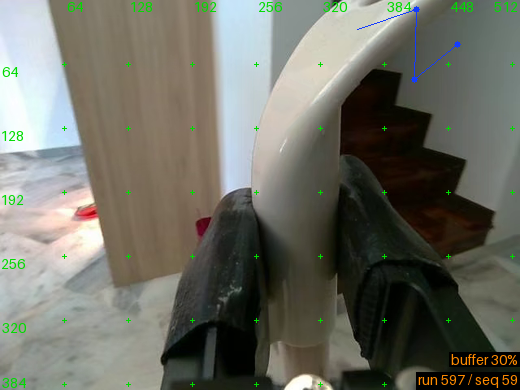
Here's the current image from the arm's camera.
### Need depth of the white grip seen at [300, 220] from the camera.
71 mm

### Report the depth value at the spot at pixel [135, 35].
984 mm

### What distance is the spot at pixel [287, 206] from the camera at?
70 mm

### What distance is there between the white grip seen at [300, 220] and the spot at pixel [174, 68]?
1105 mm

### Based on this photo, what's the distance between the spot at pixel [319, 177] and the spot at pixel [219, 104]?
1085 mm

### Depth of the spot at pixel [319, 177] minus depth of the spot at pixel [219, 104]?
-1037 mm

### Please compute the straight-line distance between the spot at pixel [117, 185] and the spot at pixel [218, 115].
427 mm

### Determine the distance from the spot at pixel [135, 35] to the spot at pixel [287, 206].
1094 mm

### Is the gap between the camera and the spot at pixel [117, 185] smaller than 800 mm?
no

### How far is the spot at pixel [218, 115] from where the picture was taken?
1146 mm

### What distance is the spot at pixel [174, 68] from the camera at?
1062 mm

